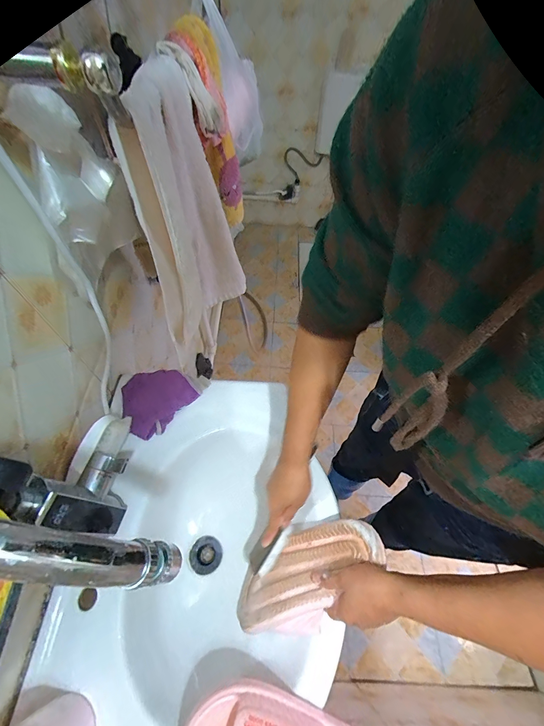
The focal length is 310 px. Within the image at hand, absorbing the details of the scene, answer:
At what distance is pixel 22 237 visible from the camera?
1.563 ft

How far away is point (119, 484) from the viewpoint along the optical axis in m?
0.493

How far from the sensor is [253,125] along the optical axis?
0.684m

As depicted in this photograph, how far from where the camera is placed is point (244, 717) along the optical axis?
13.59 inches

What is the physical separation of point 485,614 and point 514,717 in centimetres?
89.5

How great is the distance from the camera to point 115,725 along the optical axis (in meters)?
0.369

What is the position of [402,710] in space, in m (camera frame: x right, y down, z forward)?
(0.332, 0.881, 0.776)

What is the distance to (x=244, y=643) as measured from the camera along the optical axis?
1.588 ft

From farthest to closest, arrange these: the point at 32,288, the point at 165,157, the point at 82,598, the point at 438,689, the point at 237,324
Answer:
the point at 237,324, the point at 438,689, the point at 82,598, the point at 32,288, the point at 165,157

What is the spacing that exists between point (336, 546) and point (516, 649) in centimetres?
21.3

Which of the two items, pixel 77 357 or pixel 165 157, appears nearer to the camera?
pixel 165 157

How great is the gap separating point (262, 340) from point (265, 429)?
1092mm

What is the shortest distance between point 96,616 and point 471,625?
1.512 ft

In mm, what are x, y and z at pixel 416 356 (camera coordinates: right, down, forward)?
(116, -5, 247)

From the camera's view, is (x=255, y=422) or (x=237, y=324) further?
(x=237, y=324)

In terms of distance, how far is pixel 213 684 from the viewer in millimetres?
420

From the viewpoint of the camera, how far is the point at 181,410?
0.577 metres

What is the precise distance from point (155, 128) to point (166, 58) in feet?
0.420

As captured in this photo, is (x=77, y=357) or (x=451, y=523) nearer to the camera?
(x=77, y=357)

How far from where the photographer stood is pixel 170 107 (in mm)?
331

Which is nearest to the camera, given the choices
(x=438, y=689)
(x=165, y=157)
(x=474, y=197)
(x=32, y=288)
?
(x=474, y=197)

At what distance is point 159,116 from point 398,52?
236 millimetres

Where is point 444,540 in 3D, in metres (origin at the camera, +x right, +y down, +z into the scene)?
(0.356, 0.365, 0.629)
